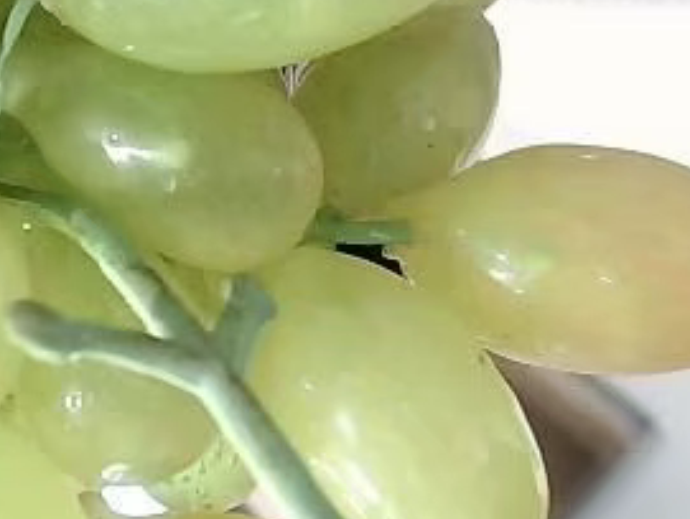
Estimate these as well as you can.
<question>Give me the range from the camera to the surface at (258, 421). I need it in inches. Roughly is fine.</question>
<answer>3</answer>
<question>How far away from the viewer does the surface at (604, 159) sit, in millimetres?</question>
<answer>111</answer>
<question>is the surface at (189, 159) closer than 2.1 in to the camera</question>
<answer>no</answer>
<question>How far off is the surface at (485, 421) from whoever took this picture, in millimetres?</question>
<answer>89</answer>
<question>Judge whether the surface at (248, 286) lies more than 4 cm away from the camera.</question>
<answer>yes</answer>
